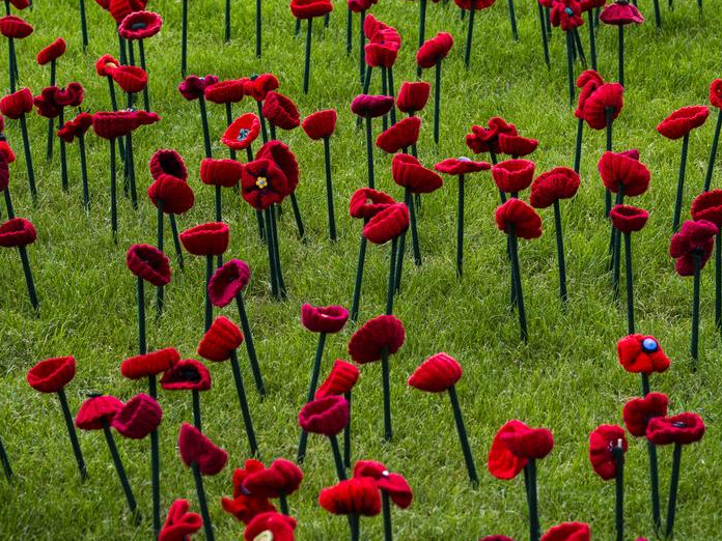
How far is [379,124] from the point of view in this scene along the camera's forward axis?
5.55m

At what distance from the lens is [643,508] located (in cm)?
349

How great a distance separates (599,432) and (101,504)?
135cm

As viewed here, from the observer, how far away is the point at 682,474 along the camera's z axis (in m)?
3.62

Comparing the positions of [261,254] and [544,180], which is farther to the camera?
[261,254]

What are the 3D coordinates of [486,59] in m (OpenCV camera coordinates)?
(0.59, -0.99, 6.05)

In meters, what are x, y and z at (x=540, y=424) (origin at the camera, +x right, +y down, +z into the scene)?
(0.53, 0.45, 3.84)

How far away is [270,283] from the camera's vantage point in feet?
14.9

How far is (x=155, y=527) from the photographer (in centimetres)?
340

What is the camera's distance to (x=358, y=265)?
4.26 metres

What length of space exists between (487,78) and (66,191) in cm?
202

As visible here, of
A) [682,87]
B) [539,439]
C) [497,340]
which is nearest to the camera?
[539,439]

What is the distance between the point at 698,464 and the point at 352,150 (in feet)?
7.38

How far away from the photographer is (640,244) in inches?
185

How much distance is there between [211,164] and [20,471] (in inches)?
43.2

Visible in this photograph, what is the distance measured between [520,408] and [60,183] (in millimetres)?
2237

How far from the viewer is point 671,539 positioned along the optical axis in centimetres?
337

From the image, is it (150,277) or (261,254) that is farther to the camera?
(261,254)

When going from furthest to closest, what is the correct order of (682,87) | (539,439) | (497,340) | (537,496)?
(682,87) → (497,340) → (537,496) → (539,439)

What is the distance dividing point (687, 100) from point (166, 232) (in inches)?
93.3

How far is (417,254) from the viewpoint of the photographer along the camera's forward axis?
182 inches

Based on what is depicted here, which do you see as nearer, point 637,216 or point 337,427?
point 337,427

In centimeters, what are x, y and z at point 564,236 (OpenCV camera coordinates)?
(74, -12, 474)
